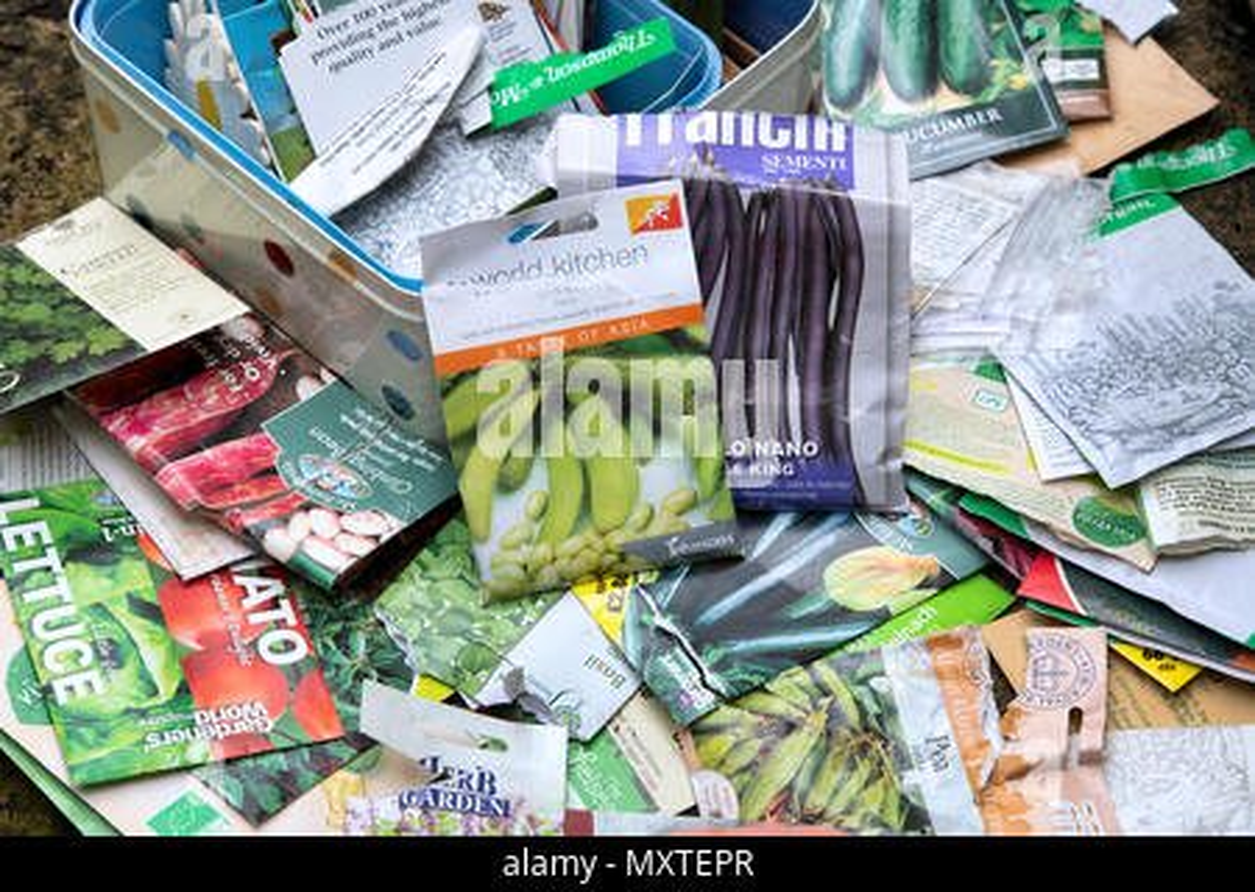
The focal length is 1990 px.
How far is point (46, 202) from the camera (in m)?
0.954
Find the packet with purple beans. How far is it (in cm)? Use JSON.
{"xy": [782, 288], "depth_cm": 82.3}
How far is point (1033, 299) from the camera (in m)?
0.890
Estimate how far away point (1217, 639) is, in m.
0.802
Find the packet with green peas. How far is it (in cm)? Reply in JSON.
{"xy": [578, 388], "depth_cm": 80.9}
